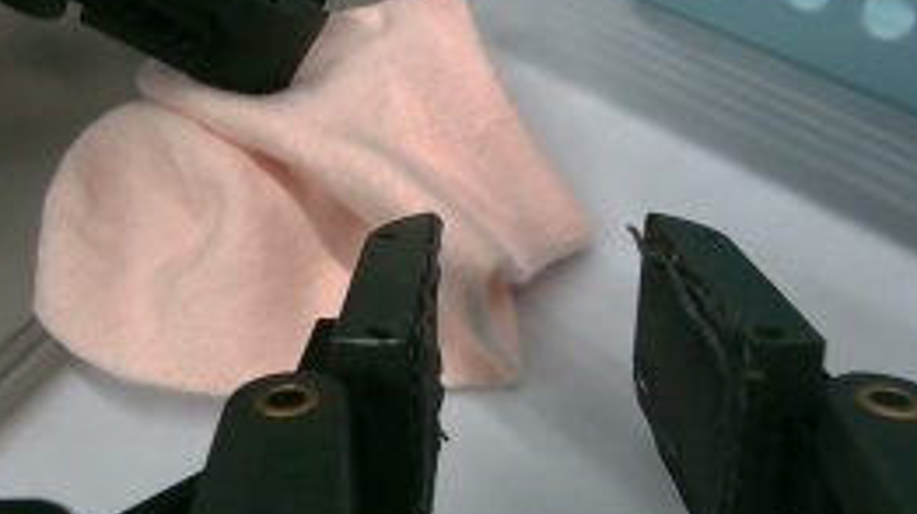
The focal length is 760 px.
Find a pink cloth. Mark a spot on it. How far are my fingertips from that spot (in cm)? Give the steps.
Where the fingertips would meet: at (534, 271), depth ≈ 11.2 cm
Pink cloth: at (222, 194), depth ≈ 14.5 cm
Ahead = object depth - fingertip depth = 14.5 - 11.2 = 3.3 cm
Right of the fingertips ≈ -5.7 cm
Down from the fingertips ≈ -1.3 cm
Straight-line distance = √(ahead² + right² + down²) = √(3.3² + (-5.7)² + (-1.3)²) = 6.7 cm
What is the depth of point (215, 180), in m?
0.146
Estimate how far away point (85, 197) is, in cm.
15.1
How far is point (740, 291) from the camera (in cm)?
7.6
